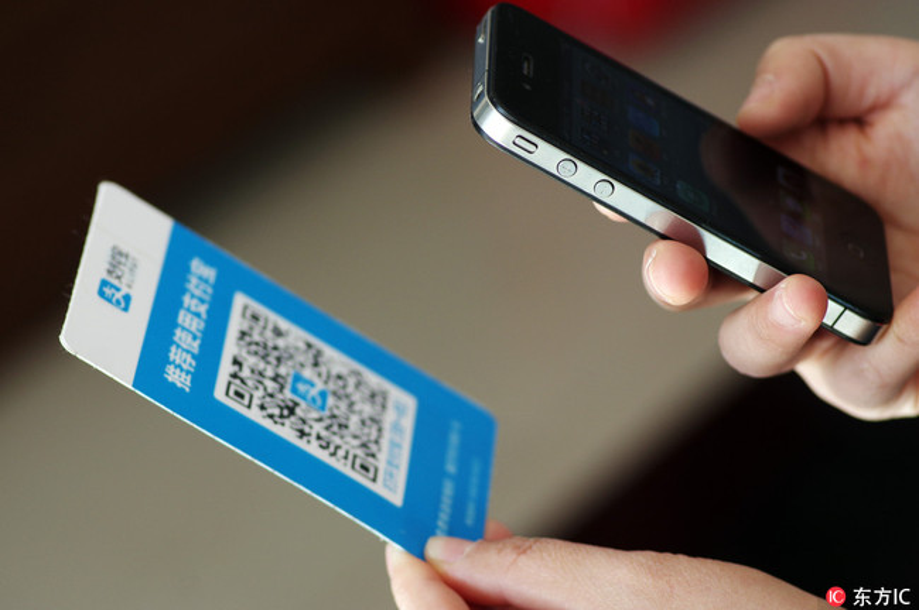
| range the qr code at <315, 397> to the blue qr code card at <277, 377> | 1 cm |
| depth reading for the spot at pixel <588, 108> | 28 cm |
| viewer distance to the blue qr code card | 27 cm |
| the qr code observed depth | 27 cm |
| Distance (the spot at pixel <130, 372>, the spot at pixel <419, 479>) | 6 cm |
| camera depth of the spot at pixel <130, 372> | 24 cm |
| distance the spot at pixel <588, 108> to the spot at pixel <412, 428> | 7 cm |
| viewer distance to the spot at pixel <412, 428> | 29 cm |
